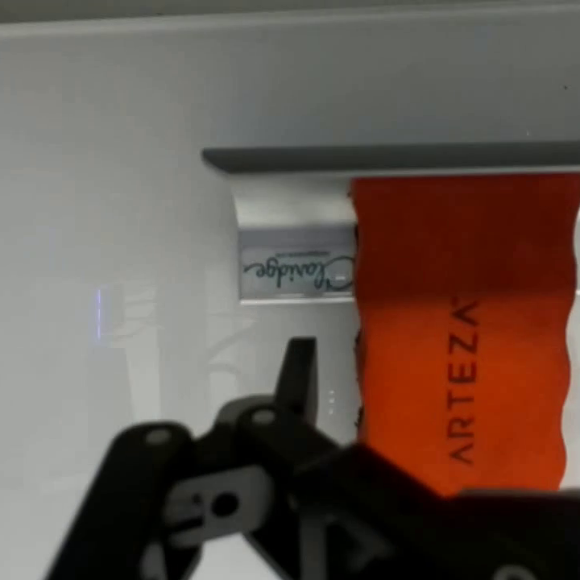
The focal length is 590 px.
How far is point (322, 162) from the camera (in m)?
0.13
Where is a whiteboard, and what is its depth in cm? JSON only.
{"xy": [45, 185], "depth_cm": 19.4}
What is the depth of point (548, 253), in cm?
14.1
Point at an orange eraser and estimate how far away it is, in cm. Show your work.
Location: (463, 363)
Edges: (358, 337), (566, 332)
Apparent span = sqrt((566 - 358)^2 + (337 - 332)^2) = 208 px
Physical span: about 5.1 cm
Depth = focal length * physical span / apparent span = 590 * 5.1 / 208 = 14.5 cm
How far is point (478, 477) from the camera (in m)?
0.15
